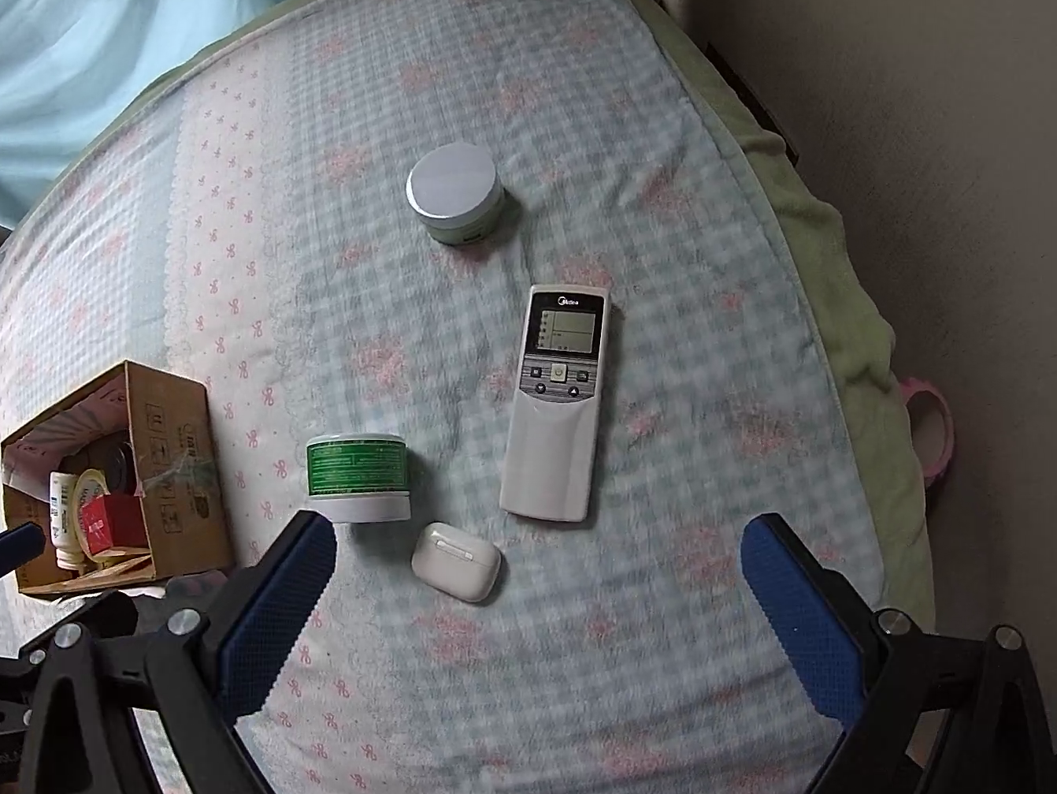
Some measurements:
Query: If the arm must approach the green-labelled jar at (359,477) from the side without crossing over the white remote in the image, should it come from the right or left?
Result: Left
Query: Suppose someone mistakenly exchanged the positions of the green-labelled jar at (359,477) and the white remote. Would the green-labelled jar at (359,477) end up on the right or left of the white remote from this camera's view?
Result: Right
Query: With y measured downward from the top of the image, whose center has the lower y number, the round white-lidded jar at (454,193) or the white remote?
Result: The round white-lidded jar
